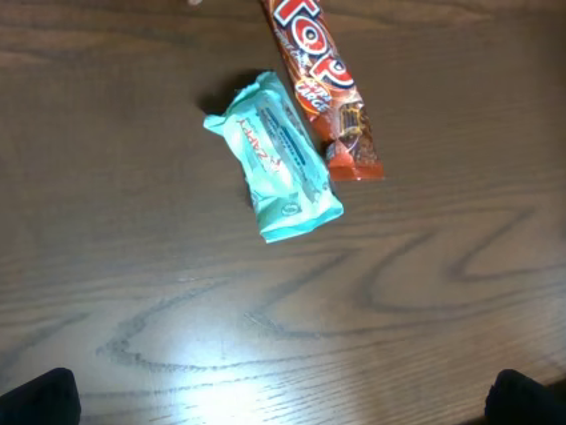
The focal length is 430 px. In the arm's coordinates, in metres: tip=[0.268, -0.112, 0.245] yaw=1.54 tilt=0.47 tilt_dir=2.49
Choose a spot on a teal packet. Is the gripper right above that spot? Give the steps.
Teal packet: pixel (296, 201)
Spot straight below the gripper: (186, 257)
Gap right in the picture ≈ 0.074 m
Gap up in the picture ≈ 0.045 m
Picture right, in the arm's axes = (cos(yaw), sin(yaw)) = (cos(1.54), sin(1.54)) = (0.031, 1.000)
Picture up, in the arm's axes = (-sin(yaw), cos(yaw)) = (-1.000, 0.031)
Move = gap right · picture right + gap up · picture up = 0.074 · (0.031, 1.000) + 0.045 · (-1.000, 0.031) = (-0.043, 0.075) m
Target = tip + move = (0.268, -0.112) + (-0.043, 0.075) = (0.225, -0.037) m
Length of the move = √((-0.043)² + 0.075²) = 0.086 m
Lined up (within 0.02 m)? 0.086 ≥ 0.02, so no
